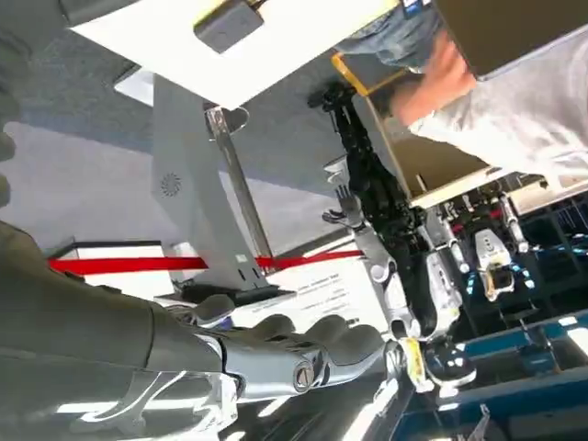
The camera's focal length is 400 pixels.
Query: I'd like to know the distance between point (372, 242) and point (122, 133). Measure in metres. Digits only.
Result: 1.30
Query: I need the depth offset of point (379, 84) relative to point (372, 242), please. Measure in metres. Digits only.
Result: 0.55
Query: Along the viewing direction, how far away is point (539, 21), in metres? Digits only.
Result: 0.23
